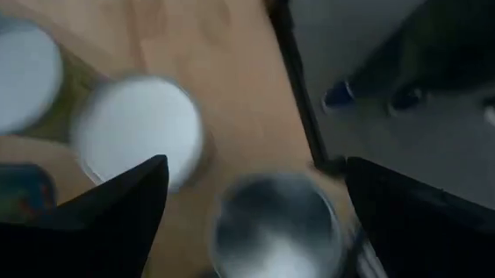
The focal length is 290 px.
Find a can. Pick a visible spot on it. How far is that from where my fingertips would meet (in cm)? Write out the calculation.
Where the fingertips would meet: at (263, 172), depth ≈ 11.0 cm
Can: at (25, 83), depth ≈ 15.7 cm
Forward = object depth - fingertip depth = 15.7 - 11.0 = 4.7 cm
Right of the fingertips ≈ -12.8 cm
Down from the fingertips ≈ -4.1 cm
Straight-line distance = √(forward² + right² + down²) = √(4.7² + (-12.8)² + (-4.1)²) = 14.2 cm
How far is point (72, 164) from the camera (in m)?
0.38
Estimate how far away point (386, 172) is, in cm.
9.0
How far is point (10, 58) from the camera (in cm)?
16.1
